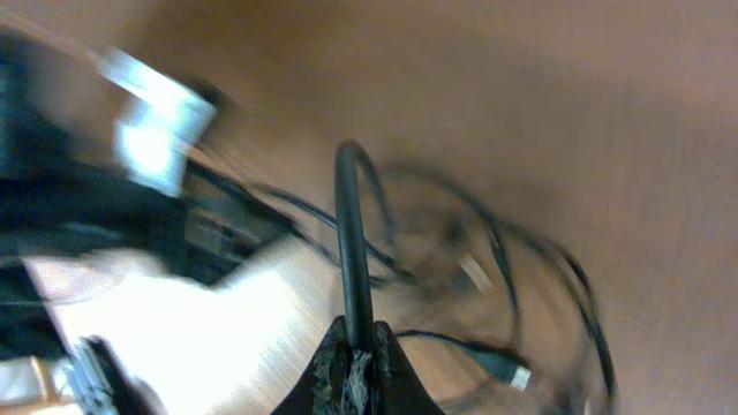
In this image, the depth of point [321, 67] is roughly 44.3 cm.
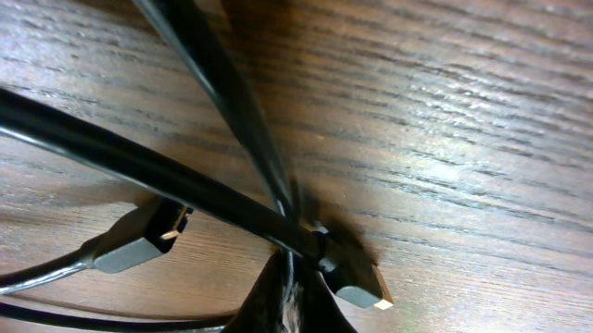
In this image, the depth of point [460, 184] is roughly 6.6 cm.
